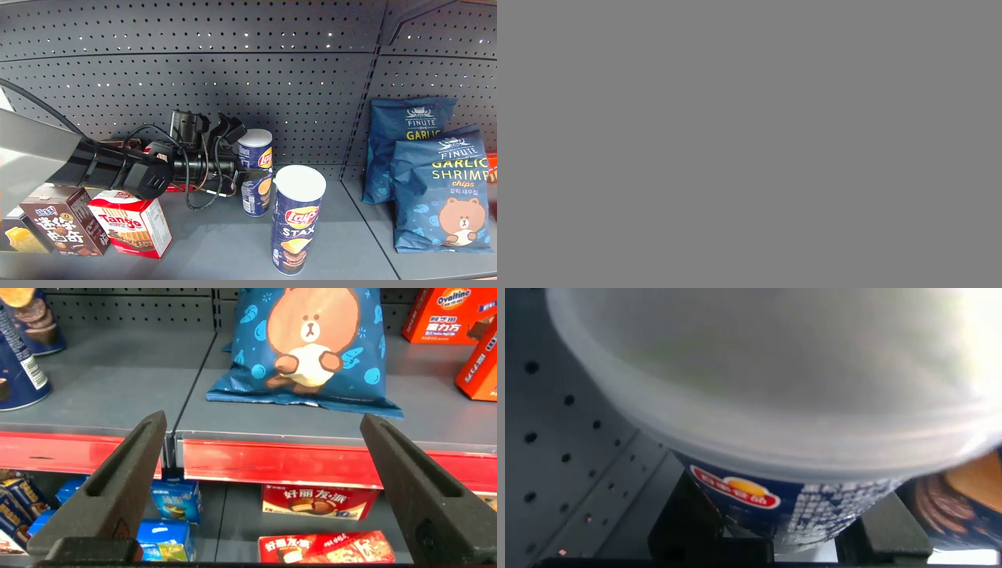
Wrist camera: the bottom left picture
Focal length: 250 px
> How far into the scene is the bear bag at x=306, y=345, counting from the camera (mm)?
About 248mm
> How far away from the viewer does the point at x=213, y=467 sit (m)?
About 0.251m
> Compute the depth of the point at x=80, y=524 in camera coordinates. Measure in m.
About 0.066m
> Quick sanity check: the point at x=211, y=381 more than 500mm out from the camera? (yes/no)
No
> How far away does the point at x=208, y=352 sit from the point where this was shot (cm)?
About 39.9cm
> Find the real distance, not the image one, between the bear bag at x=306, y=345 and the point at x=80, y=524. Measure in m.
About 0.233m
